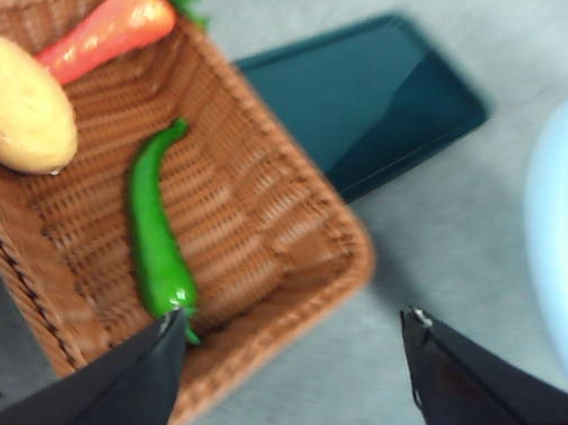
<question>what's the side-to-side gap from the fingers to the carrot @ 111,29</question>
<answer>Left: 12.7 cm.</answer>
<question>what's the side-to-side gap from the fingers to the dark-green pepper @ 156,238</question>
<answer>Left: 8.6 cm.</answer>
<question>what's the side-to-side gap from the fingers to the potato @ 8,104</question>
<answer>Left: 16.3 cm.</answer>
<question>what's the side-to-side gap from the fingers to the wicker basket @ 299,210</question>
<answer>Right: 0.2 cm.</answer>
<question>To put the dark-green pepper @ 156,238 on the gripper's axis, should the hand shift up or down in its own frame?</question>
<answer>Down.</answer>
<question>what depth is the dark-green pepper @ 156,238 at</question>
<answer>31.3 cm.</answer>
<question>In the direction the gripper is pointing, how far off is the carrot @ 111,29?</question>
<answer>26.0 cm.</answer>
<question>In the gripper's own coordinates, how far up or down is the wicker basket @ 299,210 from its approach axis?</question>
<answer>Down: 4.3 cm.</answer>
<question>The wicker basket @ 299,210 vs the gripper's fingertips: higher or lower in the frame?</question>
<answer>Higher.</answer>
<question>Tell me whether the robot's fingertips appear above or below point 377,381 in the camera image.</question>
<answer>Above.</answer>
